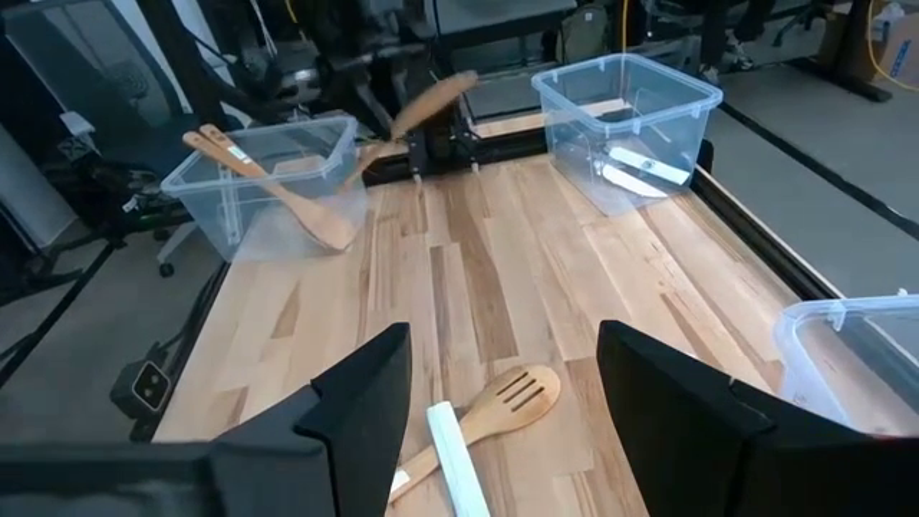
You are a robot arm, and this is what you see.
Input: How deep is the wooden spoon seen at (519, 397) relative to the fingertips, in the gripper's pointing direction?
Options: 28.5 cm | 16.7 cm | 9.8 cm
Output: 28.5 cm
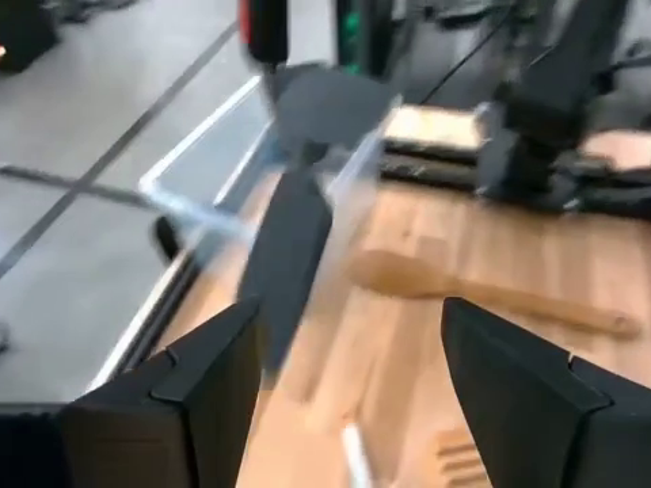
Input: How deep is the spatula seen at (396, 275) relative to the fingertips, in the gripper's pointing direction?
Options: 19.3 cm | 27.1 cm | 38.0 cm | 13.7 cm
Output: 38.0 cm
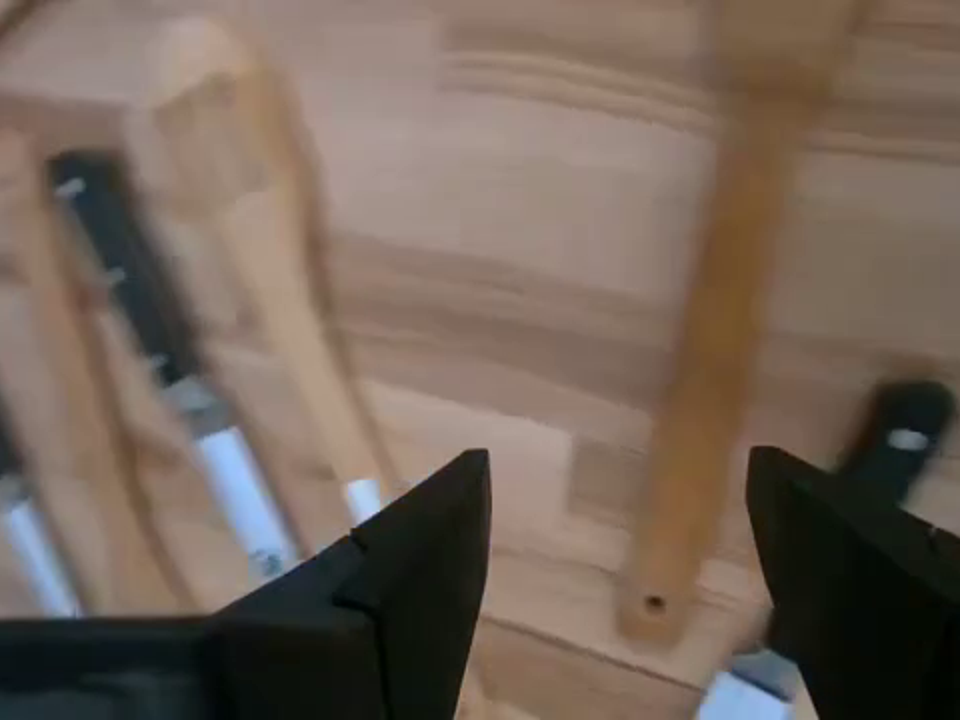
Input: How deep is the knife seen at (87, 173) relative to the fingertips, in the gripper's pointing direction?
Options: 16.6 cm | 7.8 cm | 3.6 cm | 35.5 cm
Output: 16.6 cm
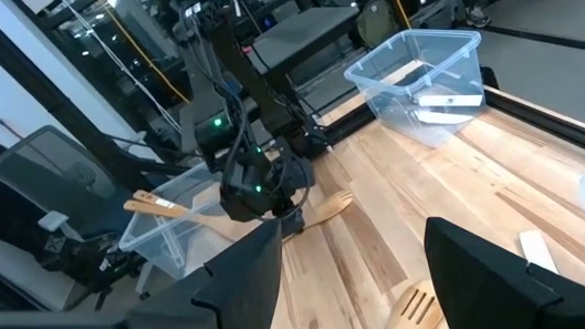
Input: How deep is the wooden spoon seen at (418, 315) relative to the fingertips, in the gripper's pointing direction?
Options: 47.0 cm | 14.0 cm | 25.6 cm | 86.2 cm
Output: 25.6 cm
